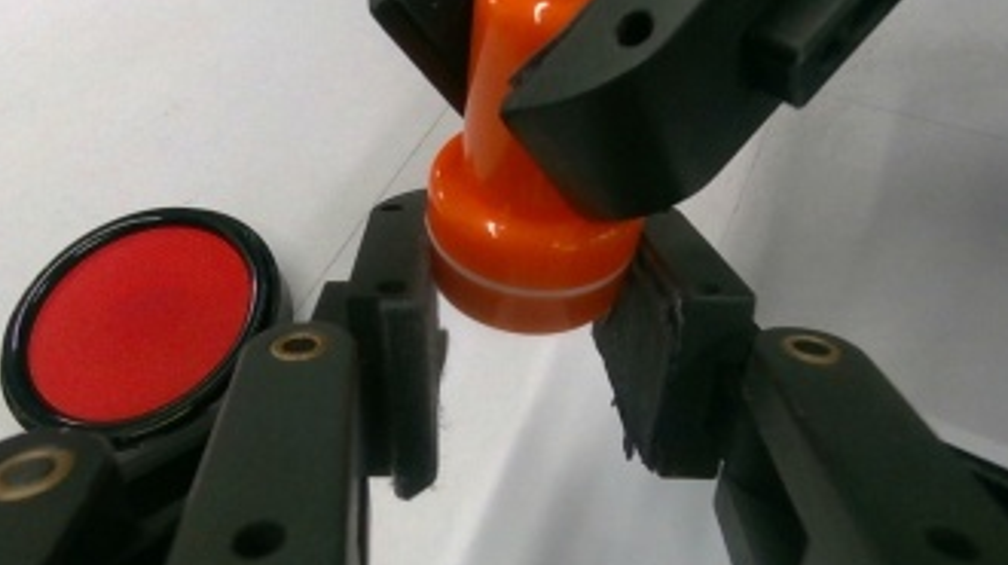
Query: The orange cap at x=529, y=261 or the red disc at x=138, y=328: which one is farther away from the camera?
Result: red disc
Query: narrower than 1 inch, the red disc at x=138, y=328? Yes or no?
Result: no
